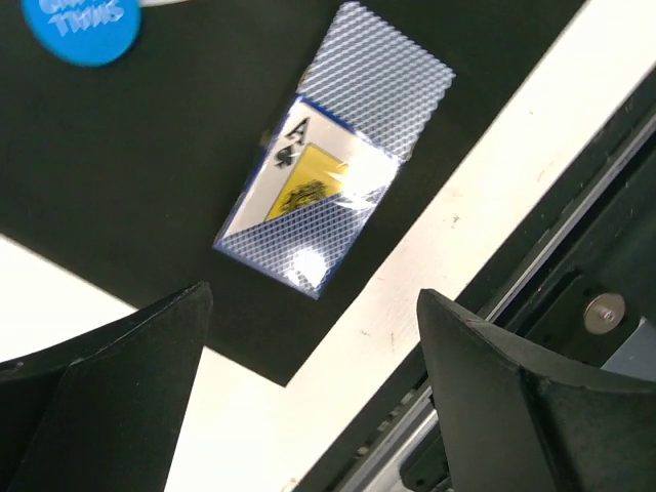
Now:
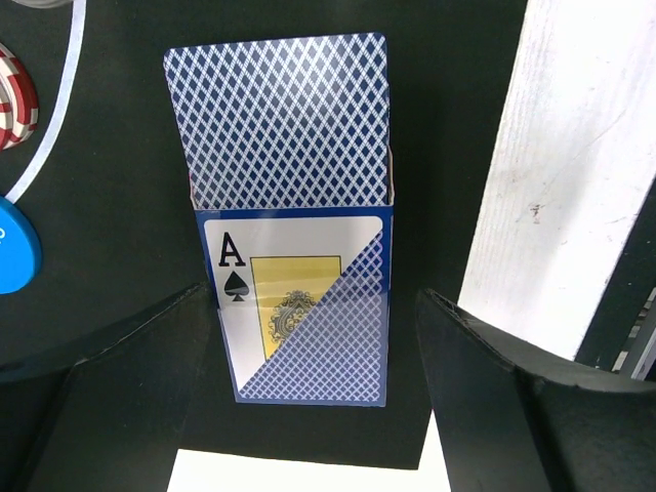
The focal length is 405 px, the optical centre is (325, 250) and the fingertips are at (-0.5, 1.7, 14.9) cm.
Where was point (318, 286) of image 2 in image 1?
[334, 186]
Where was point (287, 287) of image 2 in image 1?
[315, 176]
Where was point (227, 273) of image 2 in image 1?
[286, 143]
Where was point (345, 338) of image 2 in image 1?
[321, 235]
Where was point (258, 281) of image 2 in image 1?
[301, 161]
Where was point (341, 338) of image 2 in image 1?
[319, 234]
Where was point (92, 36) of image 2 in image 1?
out of view
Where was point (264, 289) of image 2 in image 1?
[300, 169]
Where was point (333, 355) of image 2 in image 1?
[305, 243]
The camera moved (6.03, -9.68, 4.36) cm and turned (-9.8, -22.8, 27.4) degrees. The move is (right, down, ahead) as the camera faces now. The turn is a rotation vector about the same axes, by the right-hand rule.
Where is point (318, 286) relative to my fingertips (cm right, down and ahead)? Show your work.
In image 1: (334, 186)
Lens distortion: small
With the camera's turn undone = (334, 186) rotated by (9.8, 22.8, -27.4) degrees = (450, 68)
Disparity in y = 68 - 286 = -218 px
Pixels from centre = 68 - 250 = -182 px
Depth = (focal length * move down - pixels from centre * move ahead) / disparity = (405 * (-9.68) - (-182) * 4.36) / (-218) = (-3920.4 - (-793.52)) / (-218) = -3126.88 / (-218) = 14.3 cm
Right of the camera = (x - centre x) * depth / focal length = (318 - 325) * 14.3 / 405 = -0.2 cm
Down from the camera = (y - centre y) * depth / focal length = (286 - 250) * 14.3 / 405 = 1.3 cm
Offset = (right, down, depth) - fingertips = (-0.2, 1.3, 14.3) - (-0.5, 1.7, 14.9) = (0.3, -0.4, -0.6) cm
Between the fingers? yes
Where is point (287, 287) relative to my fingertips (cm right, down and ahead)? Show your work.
In image 1: (315, 176)
Lens distortion: small
With the camera's turn undone = (315, 176) rotated by (9.8, 22.8, -27.4) degrees = (425, 71)
Disparity in y = 71 - 287 = -216 px
Pixels from centre = 71 - 250 = -179 px
Depth = (focal length * move down - pixels from centre * move ahead) / disparity = (405 * (-9.68) - (-179) * 4.36) / (-216) = (-3920.4 - (-780.44)) / (-216) = -3139.96 / (-216) = 14.5 cm
Right of the camera = (x - centre x) * depth / focal length = (287 - 325) * 14.5 / 405 = -1.4 cm
Down from the camera = (y - centre y) * depth / focal length = (287 - 250) * 14.5 / 405 = 1.3 cm
Offset = (right, down, depth) - fingertips = (-1.4, 1.3, 14.5) - (-0.5, 1.7, 14.9) = (-0.9, -0.4, -0.4) cm
Between the fingers? yes
